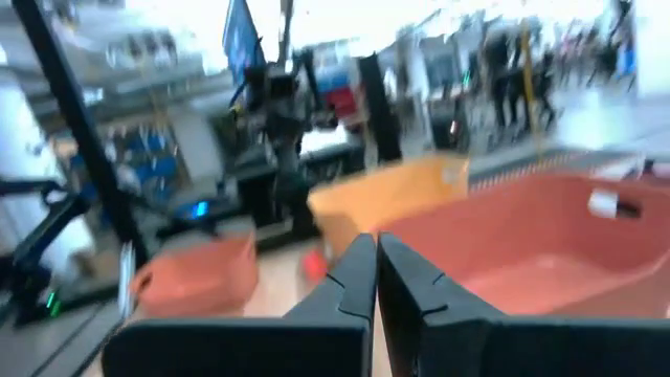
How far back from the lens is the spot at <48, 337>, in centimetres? Approx. 63.0 centimetres
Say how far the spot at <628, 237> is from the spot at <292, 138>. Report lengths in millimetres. Approx. 446 millimetres
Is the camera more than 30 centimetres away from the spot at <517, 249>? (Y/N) Y
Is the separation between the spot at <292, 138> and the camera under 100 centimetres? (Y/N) Y
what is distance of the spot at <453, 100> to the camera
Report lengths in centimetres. Approx. 483.2 centimetres
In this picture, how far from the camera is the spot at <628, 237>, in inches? Approx. 12.9 inches
